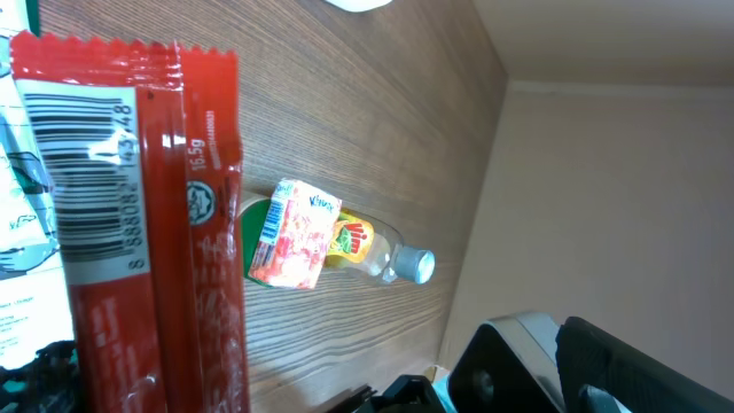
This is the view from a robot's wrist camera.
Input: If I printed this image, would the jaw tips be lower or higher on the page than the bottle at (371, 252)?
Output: Lower
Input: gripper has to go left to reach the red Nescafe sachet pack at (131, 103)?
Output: Yes
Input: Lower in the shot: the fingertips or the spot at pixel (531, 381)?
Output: The spot at pixel (531, 381)
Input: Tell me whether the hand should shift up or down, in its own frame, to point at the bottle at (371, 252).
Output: Down
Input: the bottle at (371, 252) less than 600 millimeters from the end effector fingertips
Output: Yes
